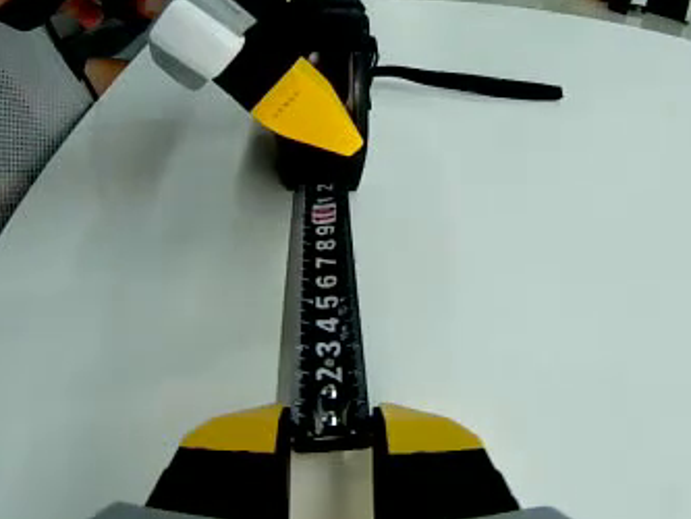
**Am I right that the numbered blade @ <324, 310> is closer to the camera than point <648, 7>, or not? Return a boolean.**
True

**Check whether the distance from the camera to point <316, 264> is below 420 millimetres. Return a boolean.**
True

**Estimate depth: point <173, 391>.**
15.0 centimetres.

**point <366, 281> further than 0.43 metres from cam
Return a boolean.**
False

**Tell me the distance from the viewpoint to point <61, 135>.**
27.9 centimetres.

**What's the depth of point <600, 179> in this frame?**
23.5 centimetres.

